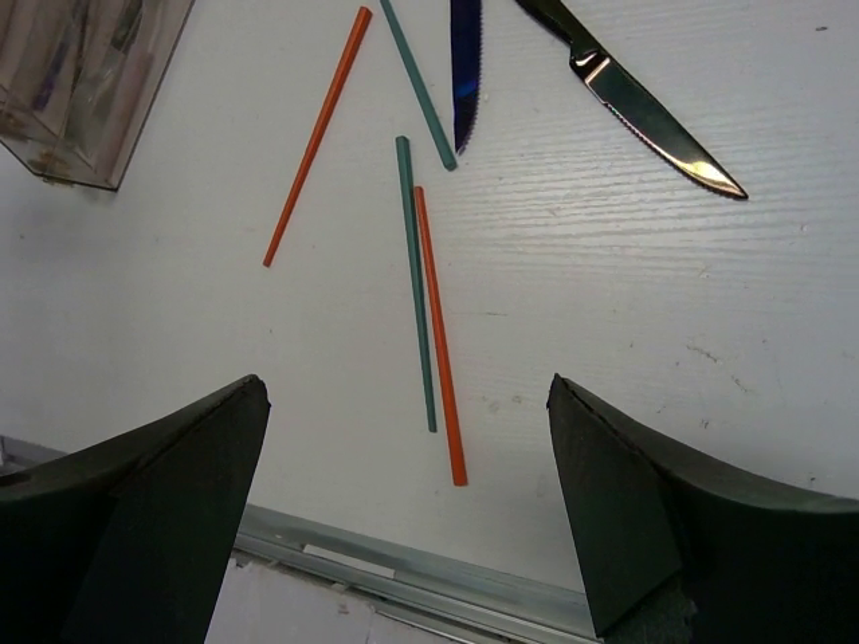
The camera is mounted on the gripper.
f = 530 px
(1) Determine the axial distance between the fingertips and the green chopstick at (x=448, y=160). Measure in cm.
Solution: About 19.8 centimetres.
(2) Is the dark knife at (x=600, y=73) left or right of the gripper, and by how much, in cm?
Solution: 9.6 centimetres right.
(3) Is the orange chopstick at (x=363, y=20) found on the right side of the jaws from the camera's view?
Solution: Nope.
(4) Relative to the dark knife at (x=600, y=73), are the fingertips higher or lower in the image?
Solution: Lower.
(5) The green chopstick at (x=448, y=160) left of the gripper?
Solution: Nope.
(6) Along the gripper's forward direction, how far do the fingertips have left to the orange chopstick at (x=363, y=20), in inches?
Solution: About 11.4 inches.
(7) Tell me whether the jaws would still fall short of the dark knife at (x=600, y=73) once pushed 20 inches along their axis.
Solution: Nope.
